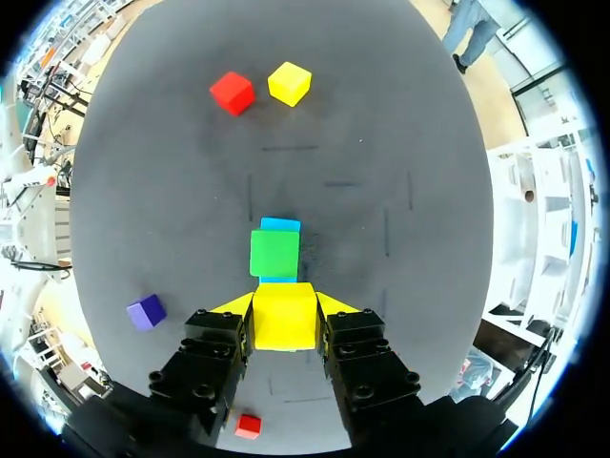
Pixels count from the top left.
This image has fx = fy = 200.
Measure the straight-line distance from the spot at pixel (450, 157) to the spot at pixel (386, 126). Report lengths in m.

About 0.095 m

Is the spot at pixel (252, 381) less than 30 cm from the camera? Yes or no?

Yes

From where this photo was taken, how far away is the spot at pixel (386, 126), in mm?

About 180 mm

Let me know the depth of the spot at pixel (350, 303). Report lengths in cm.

About 18.1 cm

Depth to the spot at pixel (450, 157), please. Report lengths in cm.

About 18.1 cm

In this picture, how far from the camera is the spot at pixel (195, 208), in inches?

About 7.0 in

